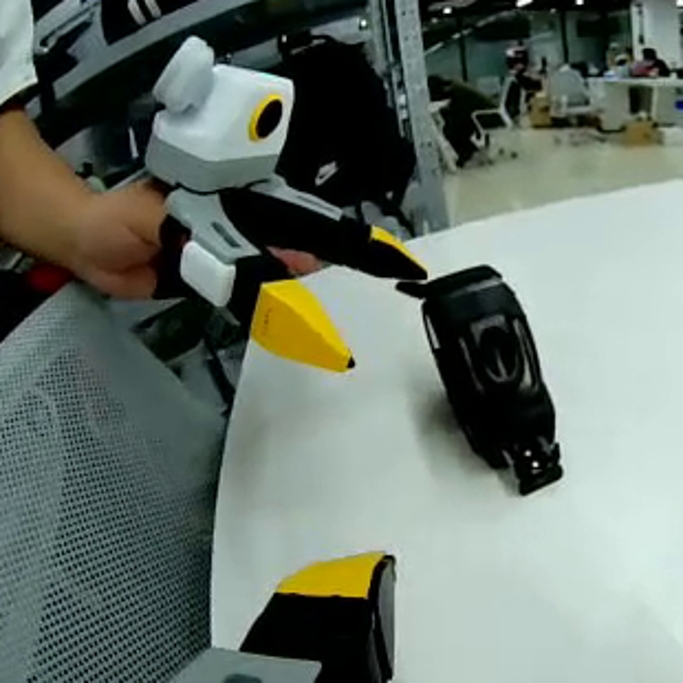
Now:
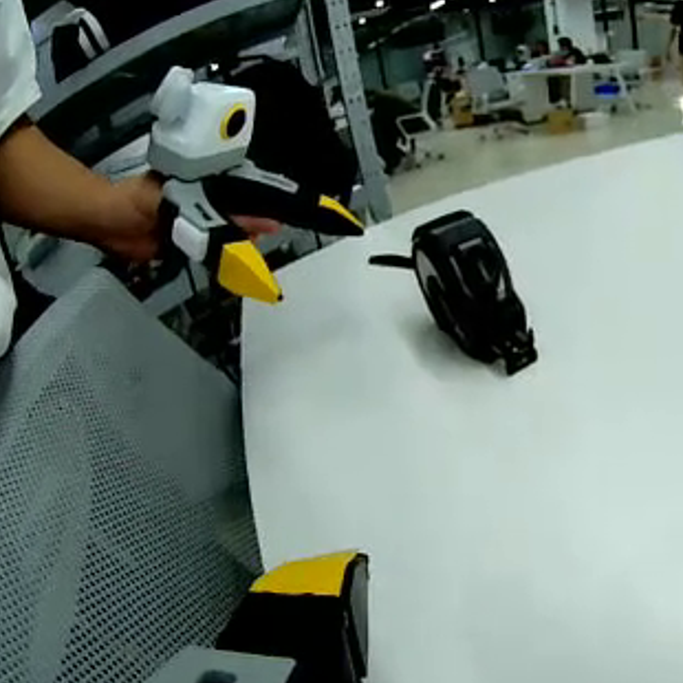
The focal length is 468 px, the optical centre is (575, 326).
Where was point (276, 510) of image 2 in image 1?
[234, 601]
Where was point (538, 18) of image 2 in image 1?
[624, 26]
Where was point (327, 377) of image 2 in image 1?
[316, 440]
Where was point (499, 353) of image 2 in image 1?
[511, 463]
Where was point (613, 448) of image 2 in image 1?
[629, 637]
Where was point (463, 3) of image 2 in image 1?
[550, 2]
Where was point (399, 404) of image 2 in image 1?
[385, 504]
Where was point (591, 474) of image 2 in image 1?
[594, 670]
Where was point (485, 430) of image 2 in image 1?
[476, 573]
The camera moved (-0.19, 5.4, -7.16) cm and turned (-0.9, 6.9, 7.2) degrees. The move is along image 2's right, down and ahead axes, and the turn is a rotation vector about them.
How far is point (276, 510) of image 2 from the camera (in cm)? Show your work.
Match in image 1: (234, 601)
Lens distortion: too large to triangulate
Estimated depth ≈ 21.1 cm
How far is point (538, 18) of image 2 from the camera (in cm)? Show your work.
Match in image 1: (624, 26)
Lens distortion: too large to triangulate
Estimated depth ≈ 530.7 cm
